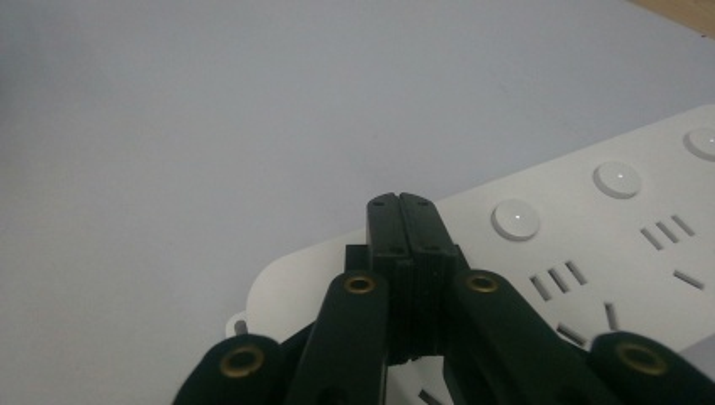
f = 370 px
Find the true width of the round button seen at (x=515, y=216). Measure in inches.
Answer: 0.6 inches
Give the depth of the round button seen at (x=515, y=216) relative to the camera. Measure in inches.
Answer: 4.7 inches
